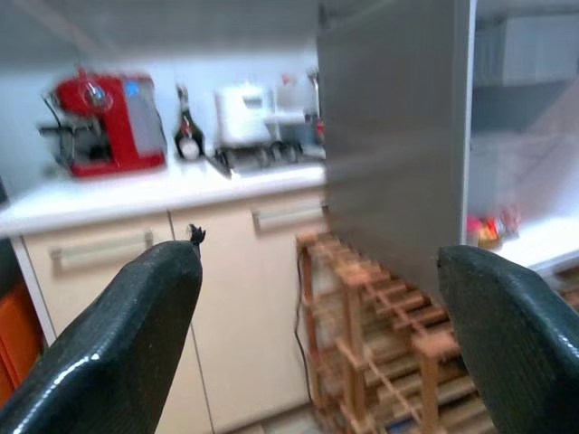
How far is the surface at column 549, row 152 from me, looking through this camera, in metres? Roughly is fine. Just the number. 0.75
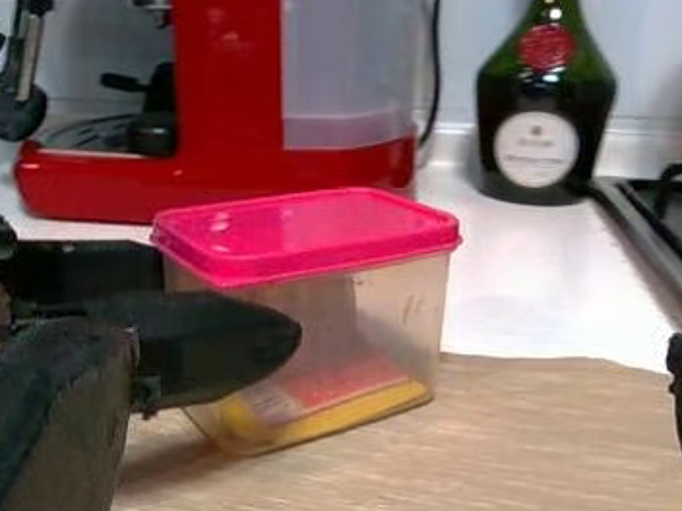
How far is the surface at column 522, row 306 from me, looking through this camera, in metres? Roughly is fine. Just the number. 0.37
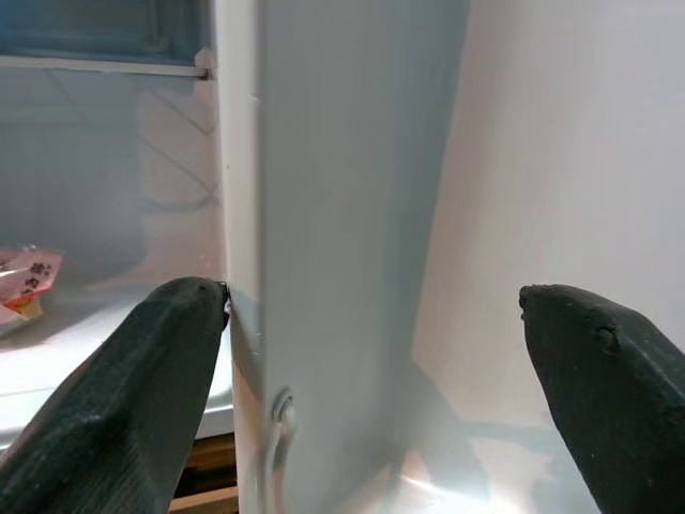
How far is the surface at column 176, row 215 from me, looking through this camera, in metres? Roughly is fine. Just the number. 0.42
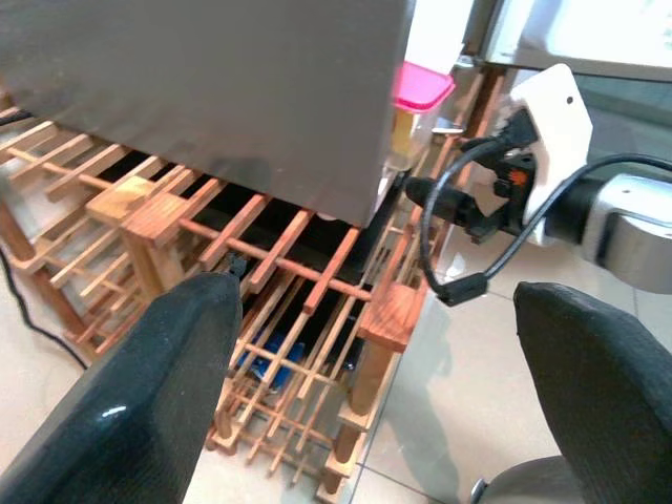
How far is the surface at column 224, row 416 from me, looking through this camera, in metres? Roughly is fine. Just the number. 0.71
